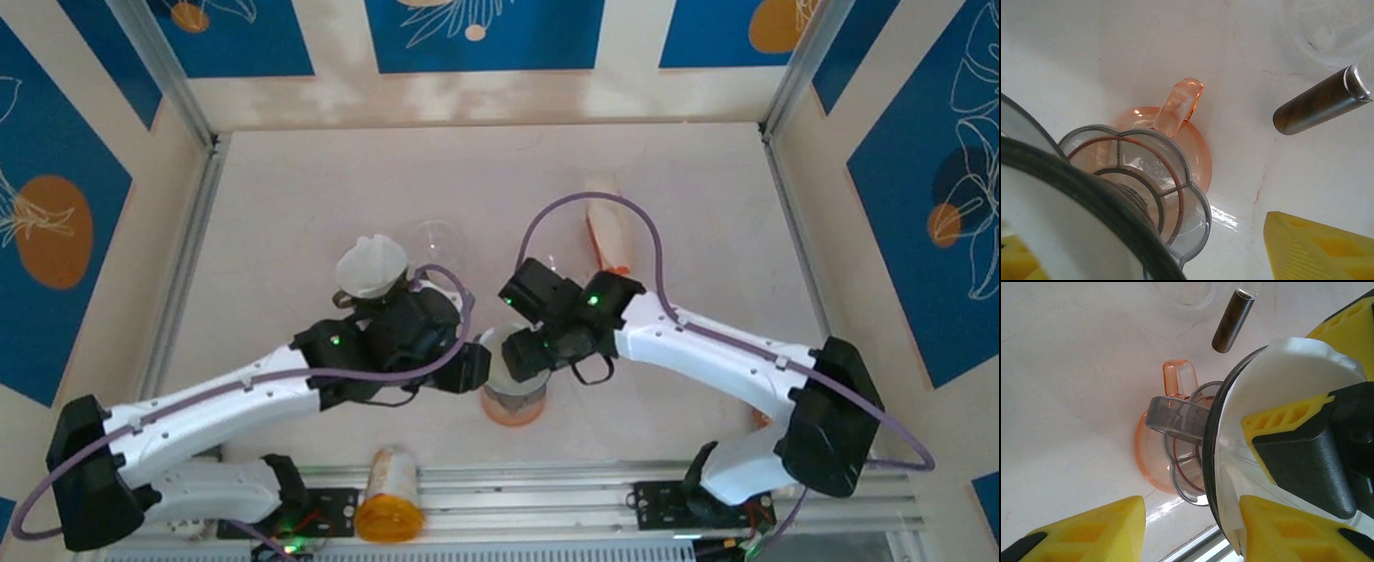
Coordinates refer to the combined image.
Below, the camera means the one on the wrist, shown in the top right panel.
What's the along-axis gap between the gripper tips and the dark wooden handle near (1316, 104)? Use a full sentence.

Counting only the direction the gripper points, the dark wooden handle near (1316, 104) is ahead of the jaw tips by 5.3 cm.

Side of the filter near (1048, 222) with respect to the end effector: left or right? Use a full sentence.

Horizontally, the filter near (1048, 222) is offset from the gripper to the left.

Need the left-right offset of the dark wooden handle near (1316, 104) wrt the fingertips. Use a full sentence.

The left/right gap between the gripper fingers and the dark wooden handle near (1316, 104) measures 7.0 cm to the right.

